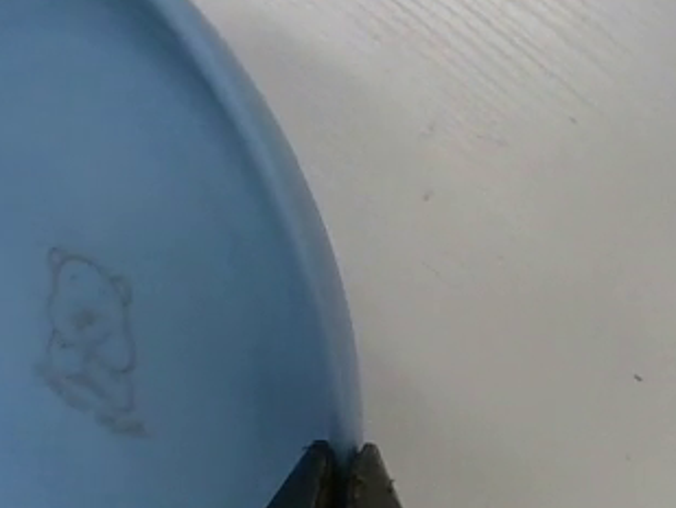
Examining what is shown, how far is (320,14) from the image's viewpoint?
1.174ft

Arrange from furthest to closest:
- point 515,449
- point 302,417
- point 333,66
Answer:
1. point 515,449
2. point 333,66
3. point 302,417

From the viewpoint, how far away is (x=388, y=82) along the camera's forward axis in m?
0.362

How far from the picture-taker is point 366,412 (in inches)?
15.23

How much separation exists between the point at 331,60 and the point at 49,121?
175mm

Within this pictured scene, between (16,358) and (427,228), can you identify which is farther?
(427,228)

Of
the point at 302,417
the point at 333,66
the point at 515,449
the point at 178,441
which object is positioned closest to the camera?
the point at 302,417

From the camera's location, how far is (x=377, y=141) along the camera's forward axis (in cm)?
36.6

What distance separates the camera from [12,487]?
23.8cm

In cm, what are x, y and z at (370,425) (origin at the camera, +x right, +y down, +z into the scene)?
(1.5, 7.9, 38.7)

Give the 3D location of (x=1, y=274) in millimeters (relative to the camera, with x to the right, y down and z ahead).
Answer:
(-87, 6, 226)

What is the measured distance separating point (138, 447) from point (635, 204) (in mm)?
245

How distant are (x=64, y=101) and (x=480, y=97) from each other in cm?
20.3

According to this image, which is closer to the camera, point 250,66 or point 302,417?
point 302,417

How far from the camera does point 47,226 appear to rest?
8.43 inches

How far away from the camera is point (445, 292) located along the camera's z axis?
376 millimetres

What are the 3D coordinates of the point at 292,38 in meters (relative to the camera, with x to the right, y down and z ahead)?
(-0.018, -0.086, 0.360)

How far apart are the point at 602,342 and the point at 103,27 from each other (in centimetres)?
26.6

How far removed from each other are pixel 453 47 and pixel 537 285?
10.6 cm

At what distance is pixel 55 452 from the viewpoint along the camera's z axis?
0.231 m

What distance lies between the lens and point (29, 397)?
0.231m

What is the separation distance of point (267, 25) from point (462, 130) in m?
0.089

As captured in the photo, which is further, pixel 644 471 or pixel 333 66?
pixel 644 471
